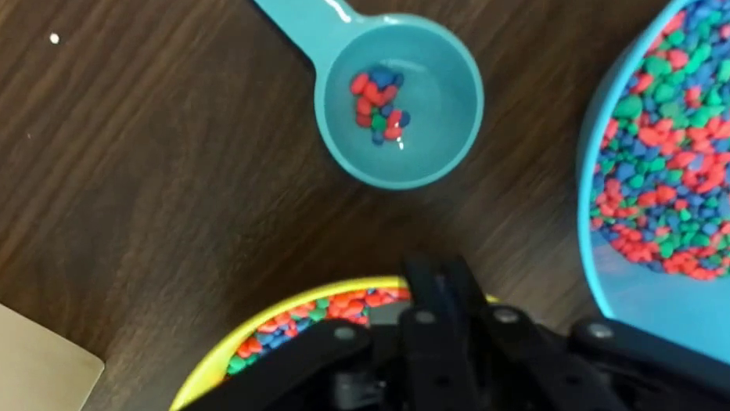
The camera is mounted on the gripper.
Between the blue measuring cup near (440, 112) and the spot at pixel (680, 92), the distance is 0.098 m.
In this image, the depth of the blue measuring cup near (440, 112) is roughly 0.240 m.
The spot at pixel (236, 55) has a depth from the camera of 0.237 m.
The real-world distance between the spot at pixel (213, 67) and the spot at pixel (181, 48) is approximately 0.015 m.
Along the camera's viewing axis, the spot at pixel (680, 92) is 0.244 m out.
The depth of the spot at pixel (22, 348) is 0.241 m.
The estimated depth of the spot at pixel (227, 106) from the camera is 0.242 m.
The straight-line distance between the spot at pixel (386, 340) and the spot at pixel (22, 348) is 0.194 m.
